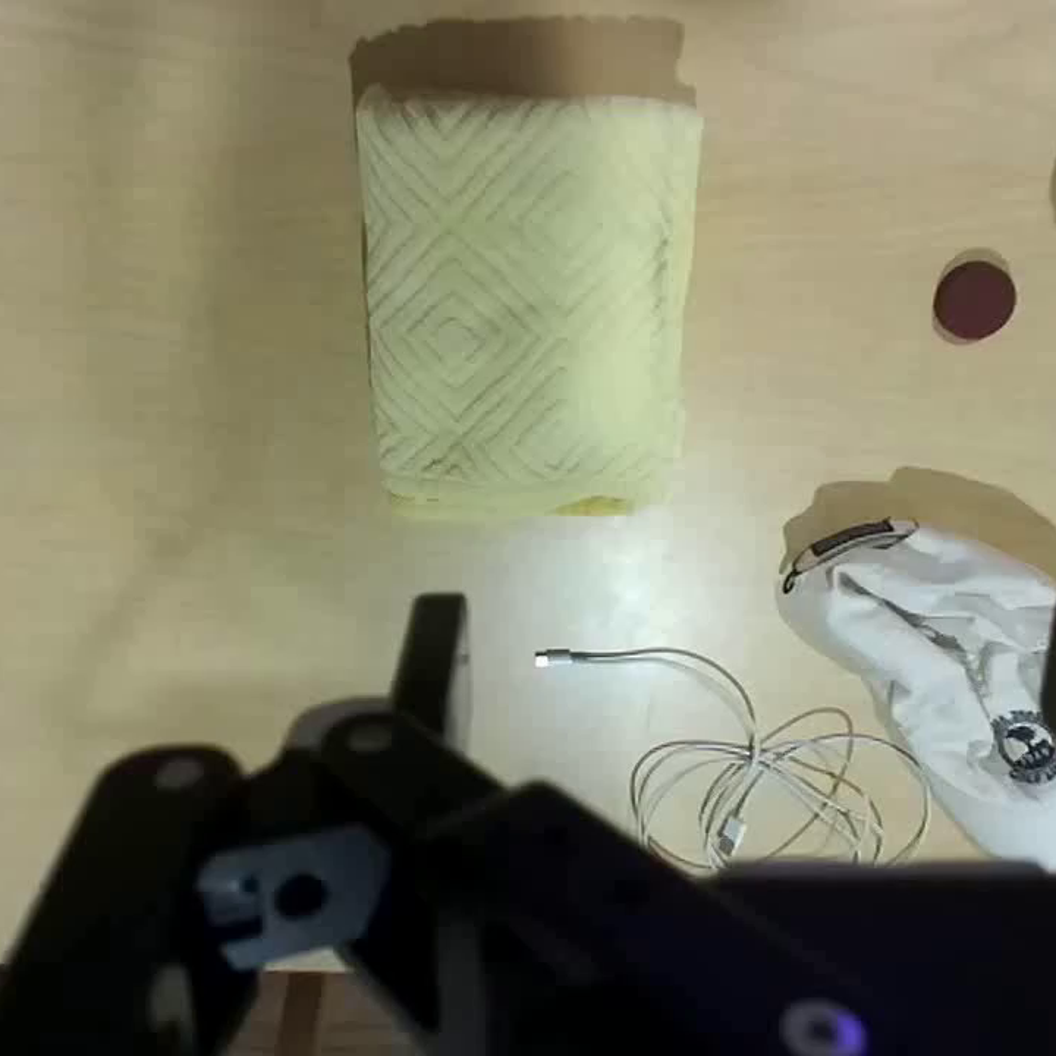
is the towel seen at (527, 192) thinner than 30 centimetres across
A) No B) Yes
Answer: B
